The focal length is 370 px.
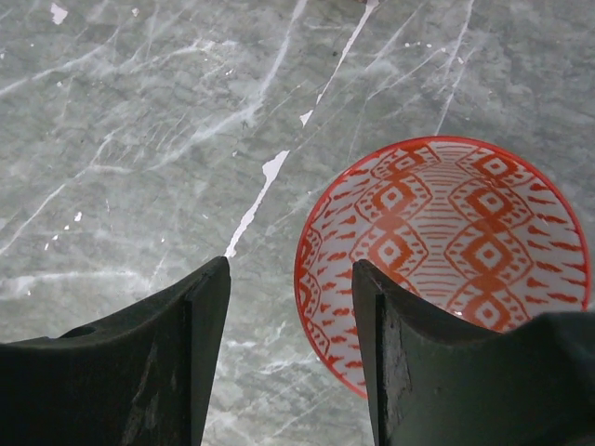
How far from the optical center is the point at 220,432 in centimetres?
23.9

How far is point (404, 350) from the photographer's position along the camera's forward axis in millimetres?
73

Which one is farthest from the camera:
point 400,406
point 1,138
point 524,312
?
point 1,138

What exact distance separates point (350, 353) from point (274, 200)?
108 mm

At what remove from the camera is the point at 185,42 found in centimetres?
23.4

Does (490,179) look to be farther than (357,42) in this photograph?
No

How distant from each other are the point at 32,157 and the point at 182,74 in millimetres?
118

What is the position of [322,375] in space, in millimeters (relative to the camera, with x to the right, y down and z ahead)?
(11, 99, 232)

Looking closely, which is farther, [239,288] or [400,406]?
[239,288]

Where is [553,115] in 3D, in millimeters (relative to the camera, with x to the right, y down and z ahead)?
(150, -63, 217)

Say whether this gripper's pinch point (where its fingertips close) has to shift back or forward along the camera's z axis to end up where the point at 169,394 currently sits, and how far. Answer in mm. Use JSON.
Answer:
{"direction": "back", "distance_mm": 64}

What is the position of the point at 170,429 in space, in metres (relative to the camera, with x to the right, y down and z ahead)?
(-0.032, 0.050, 0.086)

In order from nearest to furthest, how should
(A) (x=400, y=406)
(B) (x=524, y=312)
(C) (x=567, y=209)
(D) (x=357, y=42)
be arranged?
1. (A) (x=400, y=406)
2. (C) (x=567, y=209)
3. (B) (x=524, y=312)
4. (D) (x=357, y=42)

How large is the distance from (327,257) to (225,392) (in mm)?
133

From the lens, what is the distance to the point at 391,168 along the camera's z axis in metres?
0.159

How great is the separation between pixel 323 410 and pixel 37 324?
7.94 inches

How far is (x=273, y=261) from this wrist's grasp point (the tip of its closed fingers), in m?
0.086

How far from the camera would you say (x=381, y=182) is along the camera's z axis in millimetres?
171

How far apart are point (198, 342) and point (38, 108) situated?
23.0 cm

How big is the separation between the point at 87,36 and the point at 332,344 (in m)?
0.248

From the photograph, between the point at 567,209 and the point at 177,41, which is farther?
the point at 177,41

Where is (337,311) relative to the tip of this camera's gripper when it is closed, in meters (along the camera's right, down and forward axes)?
(0.018, 0.025, 0.017)

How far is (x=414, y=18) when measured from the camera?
222 millimetres

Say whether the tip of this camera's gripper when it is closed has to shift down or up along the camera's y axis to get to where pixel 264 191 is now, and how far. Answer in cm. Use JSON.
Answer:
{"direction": "up", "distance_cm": 3.5}

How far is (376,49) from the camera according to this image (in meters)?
0.225

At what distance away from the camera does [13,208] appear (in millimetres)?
247

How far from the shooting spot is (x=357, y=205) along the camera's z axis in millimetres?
176
